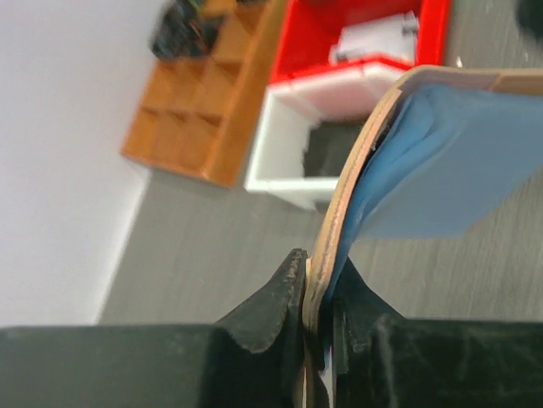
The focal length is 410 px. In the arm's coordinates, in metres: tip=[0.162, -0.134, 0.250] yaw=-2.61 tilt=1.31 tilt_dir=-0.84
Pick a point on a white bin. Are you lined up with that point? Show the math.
White bin: pixel (336, 95)
Going straight down, the gripper lands at: (492, 319)
Error right in the image ≈ -0.106 m
Error up in the image ≈ 0.227 m
Image right, in the arm's axes = (cos(yaw), sin(yaw)) = (cos(-2.61), sin(-2.61)) = (-0.862, -0.507)
Image up, in the arm's axes = (-sin(yaw), cos(yaw)) = (0.507, -0.862)
Move = error right × image right + error up × image up = -0.106 × (-0.862, -0.507) + 0.227 × (0.507, -0.862) = (0.206, -0.142) m
New position = tip + move = (0.162, -0.134) + (0.206, -0.142) = (0.368, -0.276) m
Length of the move = √(0.206² + (-0.142)²) = 0.250 m
Lined up (within 0.02 m)? 0.250 ≥ 0.02, so no
